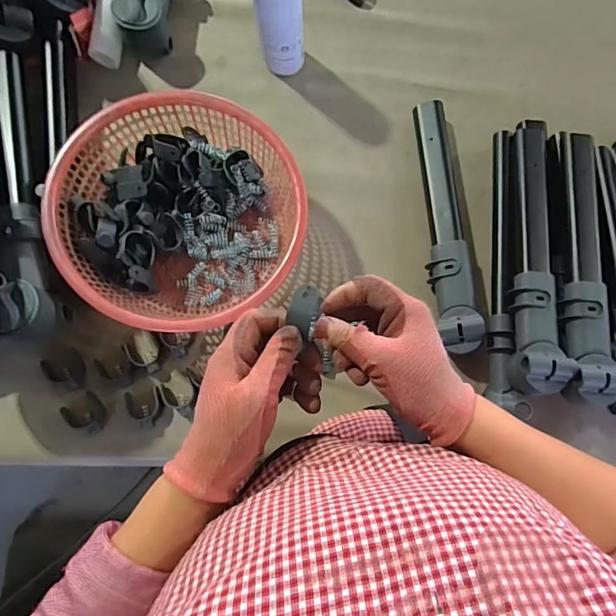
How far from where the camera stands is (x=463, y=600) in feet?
0.52

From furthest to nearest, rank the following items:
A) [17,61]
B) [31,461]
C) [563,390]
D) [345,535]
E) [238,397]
[17,61] → [31,461] → [563,390] → [238,397] → [345,535]

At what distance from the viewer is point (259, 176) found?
0.61 metres

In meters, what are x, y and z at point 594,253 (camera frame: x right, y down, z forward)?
(0.395, -0.074, 0.523)

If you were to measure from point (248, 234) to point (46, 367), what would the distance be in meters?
0.31

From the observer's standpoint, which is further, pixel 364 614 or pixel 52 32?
pixel 52 32

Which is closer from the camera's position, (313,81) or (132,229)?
(132,229)

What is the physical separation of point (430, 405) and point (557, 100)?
663 mm

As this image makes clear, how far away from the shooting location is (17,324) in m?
0.50

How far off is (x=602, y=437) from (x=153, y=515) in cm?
59.8

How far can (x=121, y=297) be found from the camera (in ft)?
1.89

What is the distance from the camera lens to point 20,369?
1.990 feet

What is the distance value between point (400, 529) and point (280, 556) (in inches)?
2.31

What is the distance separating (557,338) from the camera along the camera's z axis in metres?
0.49

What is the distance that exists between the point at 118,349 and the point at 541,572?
57.8 centimetres

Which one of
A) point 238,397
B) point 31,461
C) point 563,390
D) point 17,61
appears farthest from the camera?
point 17,61

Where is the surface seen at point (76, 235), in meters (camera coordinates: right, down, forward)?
(-0.277, -0.085, 0.572)

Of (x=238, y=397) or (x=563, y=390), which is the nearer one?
(x=238, y=397)

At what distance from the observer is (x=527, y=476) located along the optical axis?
277mm

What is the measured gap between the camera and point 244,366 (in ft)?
1.02

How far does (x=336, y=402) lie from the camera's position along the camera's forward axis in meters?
0.60

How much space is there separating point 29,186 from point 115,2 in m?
0.29

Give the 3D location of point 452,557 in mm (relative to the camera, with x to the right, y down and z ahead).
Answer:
(67, 115, 174)
